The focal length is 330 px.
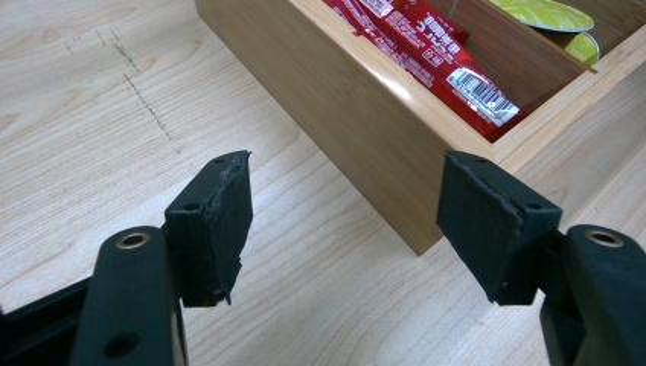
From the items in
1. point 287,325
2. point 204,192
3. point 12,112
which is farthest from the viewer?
point 12,112

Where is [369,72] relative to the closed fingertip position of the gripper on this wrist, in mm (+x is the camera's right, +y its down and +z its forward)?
(8, -44, 13)

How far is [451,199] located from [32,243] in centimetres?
18.4

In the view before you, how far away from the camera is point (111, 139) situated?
184 millimetres

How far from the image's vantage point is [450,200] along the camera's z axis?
0.093m

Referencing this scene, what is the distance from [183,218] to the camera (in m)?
0.073

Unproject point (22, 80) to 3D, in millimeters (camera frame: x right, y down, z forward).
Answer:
(-183, -63, 199)

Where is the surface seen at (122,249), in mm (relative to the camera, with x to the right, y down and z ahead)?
(-41, 14, 68)

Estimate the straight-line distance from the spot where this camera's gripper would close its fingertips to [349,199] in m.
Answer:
0.068

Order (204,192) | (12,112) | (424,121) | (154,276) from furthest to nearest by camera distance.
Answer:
(12,112) > (424,121) > (204,192) > (154,276)

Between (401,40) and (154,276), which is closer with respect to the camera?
(154,276)

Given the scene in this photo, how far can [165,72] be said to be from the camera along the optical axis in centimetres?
21.2

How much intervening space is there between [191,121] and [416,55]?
13.0 cm

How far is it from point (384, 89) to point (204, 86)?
0.134 metres

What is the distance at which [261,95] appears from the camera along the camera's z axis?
209 mm

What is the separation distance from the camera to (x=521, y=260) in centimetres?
6.9

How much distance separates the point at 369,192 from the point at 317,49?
0.075 metres

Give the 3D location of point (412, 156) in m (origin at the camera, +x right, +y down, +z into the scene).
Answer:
(0.035, -0.011, 0.129)

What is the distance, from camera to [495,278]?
0.074 meters

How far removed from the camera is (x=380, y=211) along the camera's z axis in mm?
174

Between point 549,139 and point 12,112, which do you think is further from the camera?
point 12,112

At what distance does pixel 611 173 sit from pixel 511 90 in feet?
0.338

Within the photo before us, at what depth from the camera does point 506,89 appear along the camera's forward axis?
0.166 metres

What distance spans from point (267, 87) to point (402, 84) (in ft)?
0.367

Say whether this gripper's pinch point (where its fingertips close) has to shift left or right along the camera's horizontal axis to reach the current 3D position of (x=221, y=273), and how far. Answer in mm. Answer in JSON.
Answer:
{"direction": "left", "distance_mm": 35}

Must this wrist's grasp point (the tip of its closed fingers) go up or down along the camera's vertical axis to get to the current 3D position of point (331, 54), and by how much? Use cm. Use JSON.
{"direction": "up", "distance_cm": 5.5}

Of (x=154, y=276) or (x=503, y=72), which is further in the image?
(x=503, y=72)
